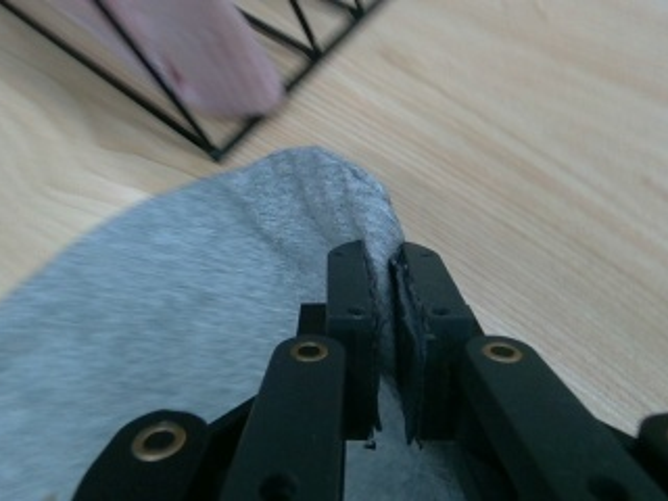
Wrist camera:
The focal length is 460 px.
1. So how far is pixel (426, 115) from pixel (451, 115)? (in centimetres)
1.0 cm
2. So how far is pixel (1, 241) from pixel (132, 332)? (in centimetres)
7.2 cm
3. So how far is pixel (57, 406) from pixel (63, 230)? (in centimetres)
6.9 cm
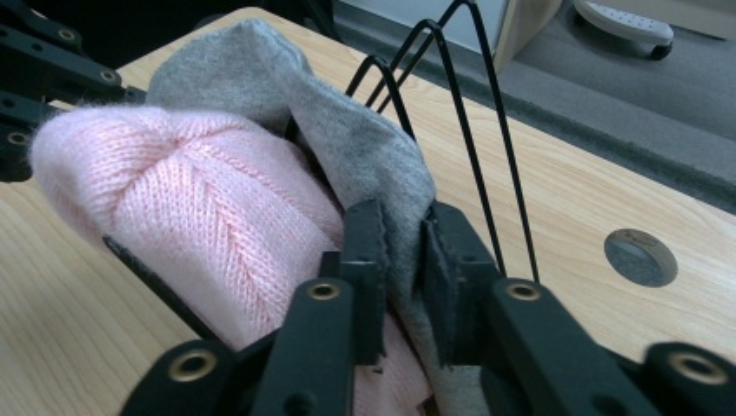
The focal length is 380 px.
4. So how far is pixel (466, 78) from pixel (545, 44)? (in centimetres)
41.3 cm
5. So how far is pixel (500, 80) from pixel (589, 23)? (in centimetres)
59.3 cm
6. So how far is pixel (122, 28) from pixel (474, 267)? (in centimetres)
153.4 cm
